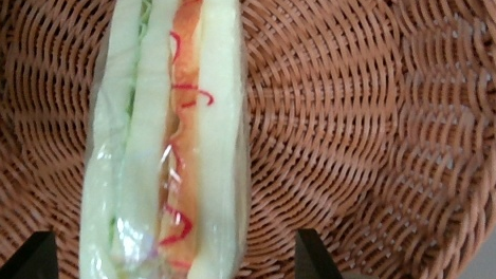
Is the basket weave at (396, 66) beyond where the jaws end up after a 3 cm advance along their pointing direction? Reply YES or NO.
YES
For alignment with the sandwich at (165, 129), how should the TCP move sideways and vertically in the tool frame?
0.9 cm to the left, then 5.1 cm up
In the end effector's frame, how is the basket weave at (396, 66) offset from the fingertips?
9.7 cm to the right, then 6.8 cm up, then 5.5 cm forward
